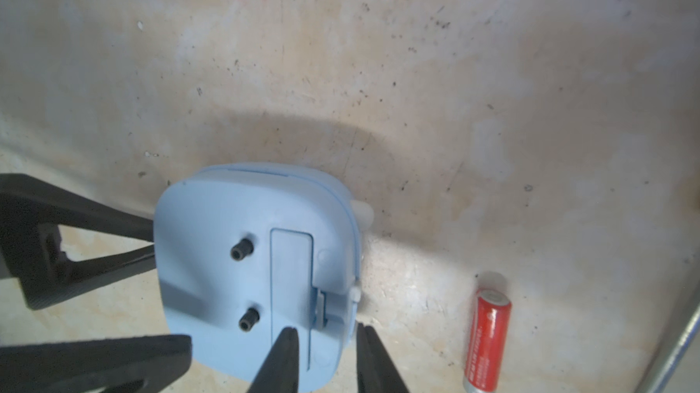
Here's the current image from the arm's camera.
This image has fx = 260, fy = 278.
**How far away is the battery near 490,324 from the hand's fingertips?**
~3 inches

